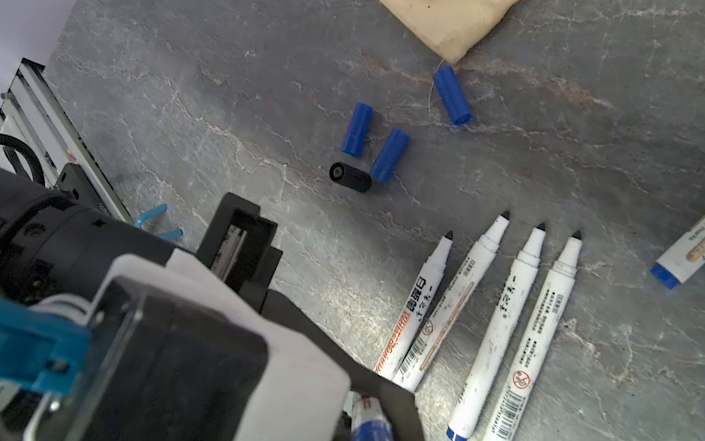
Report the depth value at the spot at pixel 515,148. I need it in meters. 0.252 m.
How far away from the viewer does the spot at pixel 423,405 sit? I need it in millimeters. 263 mm.
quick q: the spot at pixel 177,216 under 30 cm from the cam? No.
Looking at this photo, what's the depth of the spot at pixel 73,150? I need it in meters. 0.512 m.
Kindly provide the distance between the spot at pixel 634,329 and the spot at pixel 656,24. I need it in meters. 0.152 m.
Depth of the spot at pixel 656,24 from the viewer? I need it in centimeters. 22.1 cm.
